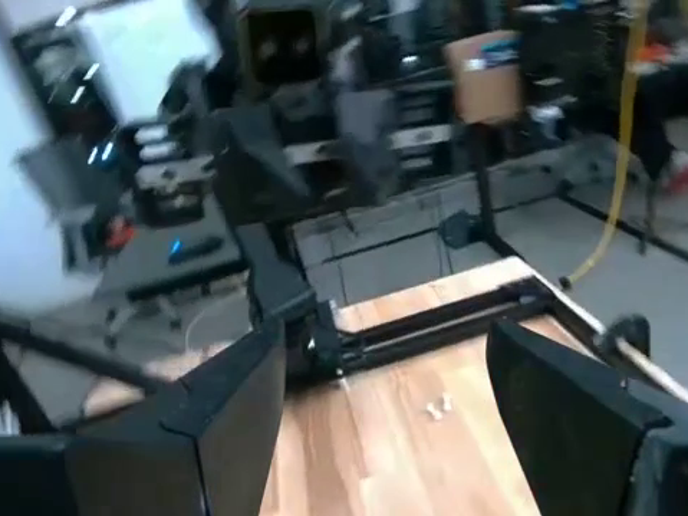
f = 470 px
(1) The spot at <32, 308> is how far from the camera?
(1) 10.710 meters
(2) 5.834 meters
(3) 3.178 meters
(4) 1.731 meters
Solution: 3
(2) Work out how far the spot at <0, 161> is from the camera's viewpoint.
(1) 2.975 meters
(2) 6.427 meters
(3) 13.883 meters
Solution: 1
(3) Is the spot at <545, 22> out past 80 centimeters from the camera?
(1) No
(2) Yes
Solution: 2
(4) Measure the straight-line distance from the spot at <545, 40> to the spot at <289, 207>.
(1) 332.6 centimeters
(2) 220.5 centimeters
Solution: 2
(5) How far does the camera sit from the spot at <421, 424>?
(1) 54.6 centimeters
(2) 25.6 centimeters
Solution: 1
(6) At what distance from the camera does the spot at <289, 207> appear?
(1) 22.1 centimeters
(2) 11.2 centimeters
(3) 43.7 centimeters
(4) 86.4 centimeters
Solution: 1
